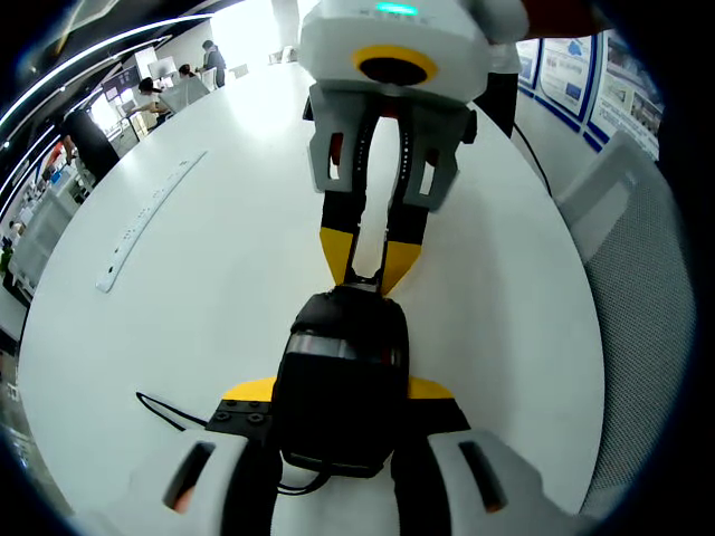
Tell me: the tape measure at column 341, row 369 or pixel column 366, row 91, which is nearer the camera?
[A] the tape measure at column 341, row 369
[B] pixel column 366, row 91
[A]
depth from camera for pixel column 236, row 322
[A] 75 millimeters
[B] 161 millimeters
[B]
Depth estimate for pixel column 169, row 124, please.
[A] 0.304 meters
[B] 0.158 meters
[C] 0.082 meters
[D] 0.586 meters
[D]
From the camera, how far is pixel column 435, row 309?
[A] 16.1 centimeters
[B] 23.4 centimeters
[A]
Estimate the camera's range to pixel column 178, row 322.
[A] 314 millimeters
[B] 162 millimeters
[B]
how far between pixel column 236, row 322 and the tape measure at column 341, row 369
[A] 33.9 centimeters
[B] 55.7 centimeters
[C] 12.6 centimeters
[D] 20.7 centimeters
[C]
